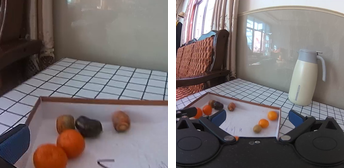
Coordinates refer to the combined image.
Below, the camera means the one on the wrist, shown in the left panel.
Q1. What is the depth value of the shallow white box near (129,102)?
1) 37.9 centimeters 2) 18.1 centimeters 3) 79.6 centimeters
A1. 1

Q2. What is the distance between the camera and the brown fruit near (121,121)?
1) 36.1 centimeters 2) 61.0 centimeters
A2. 1

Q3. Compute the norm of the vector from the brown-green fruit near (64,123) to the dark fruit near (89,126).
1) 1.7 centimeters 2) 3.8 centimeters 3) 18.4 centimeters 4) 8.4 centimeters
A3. 2

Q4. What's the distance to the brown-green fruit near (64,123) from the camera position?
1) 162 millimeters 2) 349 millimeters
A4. 2

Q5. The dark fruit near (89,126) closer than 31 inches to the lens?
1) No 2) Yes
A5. 2

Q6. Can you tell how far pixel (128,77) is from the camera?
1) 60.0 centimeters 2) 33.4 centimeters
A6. 1

